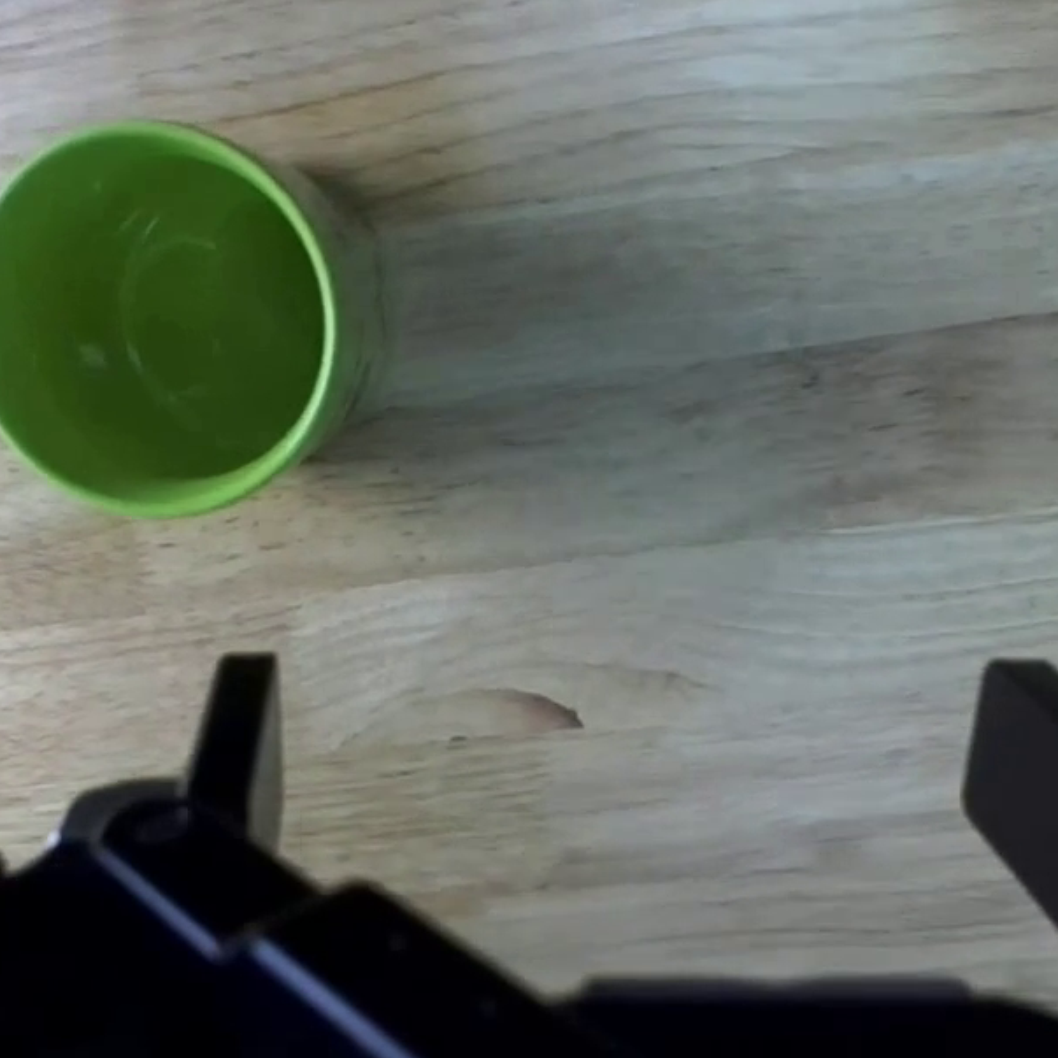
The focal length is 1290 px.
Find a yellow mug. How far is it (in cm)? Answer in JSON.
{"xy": [146, 325], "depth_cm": 37.0}
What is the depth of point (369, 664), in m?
0.389
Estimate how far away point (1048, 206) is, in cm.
33.8
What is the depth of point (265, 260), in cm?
36.5
